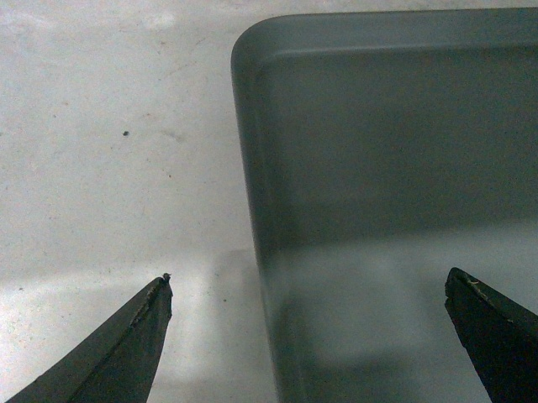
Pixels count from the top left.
Given the gripper's current pointing direction, how far ahead of the fingertips is the tray at 387,152?
[A] 70 millimetres
[B] 34 millimetres
=> [A]
Report the tray at 387,152's offset above or below the gripper's aim line in the gripper's frame.
=> 14 millimetres up
Relative to the TCP, is the tray at 387,152 off to the right?
[A] Yes
[B] No
=> [A]
